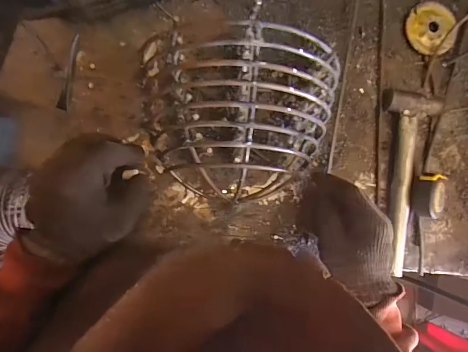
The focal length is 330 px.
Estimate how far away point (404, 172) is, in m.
0.434
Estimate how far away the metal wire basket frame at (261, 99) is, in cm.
37.3
